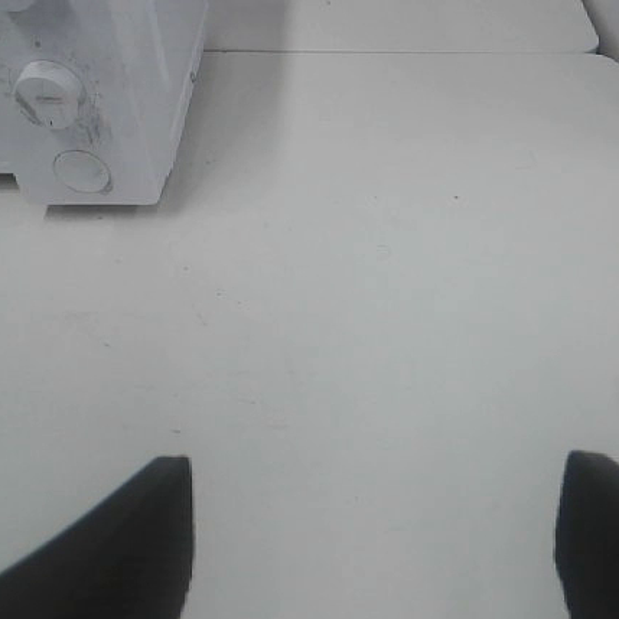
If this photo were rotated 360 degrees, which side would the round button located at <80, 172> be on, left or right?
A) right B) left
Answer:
B
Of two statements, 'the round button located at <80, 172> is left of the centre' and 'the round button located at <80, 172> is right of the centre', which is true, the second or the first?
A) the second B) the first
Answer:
B
